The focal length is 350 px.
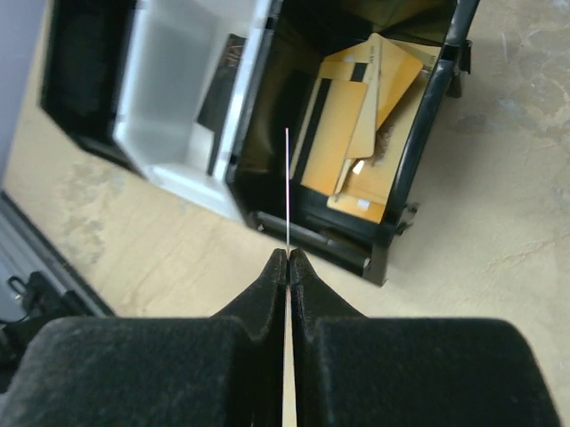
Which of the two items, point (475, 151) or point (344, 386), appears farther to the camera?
point (475, 151)

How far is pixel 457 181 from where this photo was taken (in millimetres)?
249

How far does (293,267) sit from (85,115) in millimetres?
371

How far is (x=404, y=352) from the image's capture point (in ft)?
0.106

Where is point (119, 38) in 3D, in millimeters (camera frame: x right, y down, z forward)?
(-188, -198, 380)

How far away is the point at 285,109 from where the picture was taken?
26.7cm

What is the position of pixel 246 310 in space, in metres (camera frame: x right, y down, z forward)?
(-0.011, 0.022, 0.083)

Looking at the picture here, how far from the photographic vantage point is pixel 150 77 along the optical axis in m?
0.296

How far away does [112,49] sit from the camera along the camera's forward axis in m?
0.381

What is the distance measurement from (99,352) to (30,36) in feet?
2.097

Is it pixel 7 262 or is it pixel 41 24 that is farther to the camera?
pixel 7 262

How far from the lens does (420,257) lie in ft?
0.866

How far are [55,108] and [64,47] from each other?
0.199 ft

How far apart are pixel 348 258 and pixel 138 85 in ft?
0.730

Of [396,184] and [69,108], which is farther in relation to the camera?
[69,108]

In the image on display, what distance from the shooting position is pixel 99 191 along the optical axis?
0.433m

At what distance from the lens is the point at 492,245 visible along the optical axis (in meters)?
0.242
